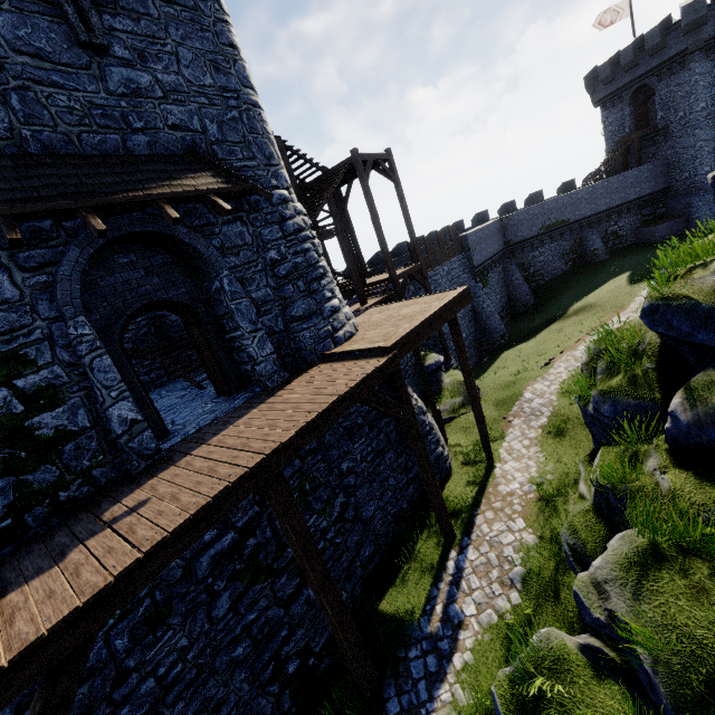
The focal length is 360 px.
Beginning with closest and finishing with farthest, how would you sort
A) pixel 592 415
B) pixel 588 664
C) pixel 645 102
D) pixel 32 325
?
pixel 588 664, pixel 32 325, pixel 592 415, pixel 645 102

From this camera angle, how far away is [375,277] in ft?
69.8

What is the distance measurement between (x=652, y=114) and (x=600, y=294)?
26025mm

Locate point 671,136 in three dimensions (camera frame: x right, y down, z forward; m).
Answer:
(27.97, -19.62, 31.80)

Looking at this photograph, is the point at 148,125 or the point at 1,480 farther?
the point at 148,125

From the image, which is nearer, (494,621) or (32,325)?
(32,325)

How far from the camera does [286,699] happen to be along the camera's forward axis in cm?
736

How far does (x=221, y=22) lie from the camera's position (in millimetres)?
8945

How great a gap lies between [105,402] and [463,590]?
8731mm

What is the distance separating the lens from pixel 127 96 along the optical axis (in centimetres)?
719

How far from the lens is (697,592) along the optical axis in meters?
4.48

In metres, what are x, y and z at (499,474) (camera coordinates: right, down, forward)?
(4.66, 3.82, 11.70)

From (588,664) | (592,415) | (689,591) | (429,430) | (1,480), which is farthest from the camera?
(429,430)

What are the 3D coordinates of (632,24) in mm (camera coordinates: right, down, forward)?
(24626, -29821, 31969)

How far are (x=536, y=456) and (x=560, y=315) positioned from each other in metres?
18.9

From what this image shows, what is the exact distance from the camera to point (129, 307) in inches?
299

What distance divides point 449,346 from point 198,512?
21421 millimetres

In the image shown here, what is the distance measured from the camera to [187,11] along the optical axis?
8281 mm

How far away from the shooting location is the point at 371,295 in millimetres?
19562

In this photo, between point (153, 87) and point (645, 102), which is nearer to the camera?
point (153, 87)

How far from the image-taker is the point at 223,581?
709 cm

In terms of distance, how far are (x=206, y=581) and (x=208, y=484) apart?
3.03m

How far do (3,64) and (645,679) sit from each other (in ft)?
41.9
